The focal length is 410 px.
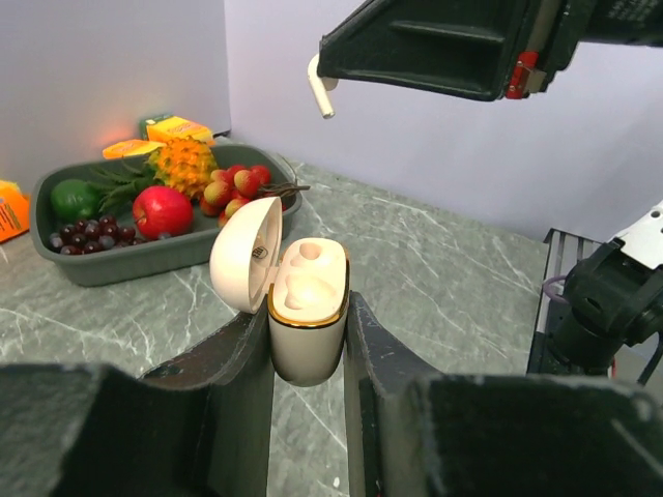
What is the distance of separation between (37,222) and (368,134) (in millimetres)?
555

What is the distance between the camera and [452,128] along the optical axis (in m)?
0.700

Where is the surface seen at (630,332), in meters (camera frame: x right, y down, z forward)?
(0.292, 0.080, 0.390)

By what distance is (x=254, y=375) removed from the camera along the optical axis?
0.296 feet

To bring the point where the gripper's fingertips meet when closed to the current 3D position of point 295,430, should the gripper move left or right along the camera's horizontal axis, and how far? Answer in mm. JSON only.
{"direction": "left", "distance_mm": 27}

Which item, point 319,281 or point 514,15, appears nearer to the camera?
point 319,281

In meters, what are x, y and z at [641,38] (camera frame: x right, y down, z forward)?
(0.135, -0.092, 0.174)

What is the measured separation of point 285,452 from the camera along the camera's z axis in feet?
1.212

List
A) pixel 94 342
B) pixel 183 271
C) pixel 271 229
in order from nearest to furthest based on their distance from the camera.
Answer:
pixel 271 229
pixel 94 342
pixel 183 271

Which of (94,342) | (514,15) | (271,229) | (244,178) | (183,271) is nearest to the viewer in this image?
(271,229)

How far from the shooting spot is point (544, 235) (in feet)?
2.363

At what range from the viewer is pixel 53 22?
576mm

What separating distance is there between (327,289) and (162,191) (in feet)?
1.655

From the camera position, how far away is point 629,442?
31mm

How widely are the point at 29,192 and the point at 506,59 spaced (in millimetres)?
732

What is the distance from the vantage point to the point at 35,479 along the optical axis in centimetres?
3.0

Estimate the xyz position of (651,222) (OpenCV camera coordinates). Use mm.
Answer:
(302, -27, 377)

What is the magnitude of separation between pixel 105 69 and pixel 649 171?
0.871 metres

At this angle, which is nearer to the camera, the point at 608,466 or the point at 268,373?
the point at 608,466

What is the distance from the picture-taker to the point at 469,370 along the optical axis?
460mm

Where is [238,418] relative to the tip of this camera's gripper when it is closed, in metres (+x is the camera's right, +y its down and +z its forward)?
(-0.011, 0.014, -0.073)

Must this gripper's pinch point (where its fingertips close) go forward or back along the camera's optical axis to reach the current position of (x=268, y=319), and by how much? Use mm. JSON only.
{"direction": "back", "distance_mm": 35}

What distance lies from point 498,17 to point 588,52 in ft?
1.693

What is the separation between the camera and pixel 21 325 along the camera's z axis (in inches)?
17.94

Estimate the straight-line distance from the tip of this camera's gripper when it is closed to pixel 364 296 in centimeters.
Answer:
39.8

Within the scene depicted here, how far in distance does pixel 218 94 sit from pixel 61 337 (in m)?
0.616

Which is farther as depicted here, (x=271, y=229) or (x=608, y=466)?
(x=271, y=229)
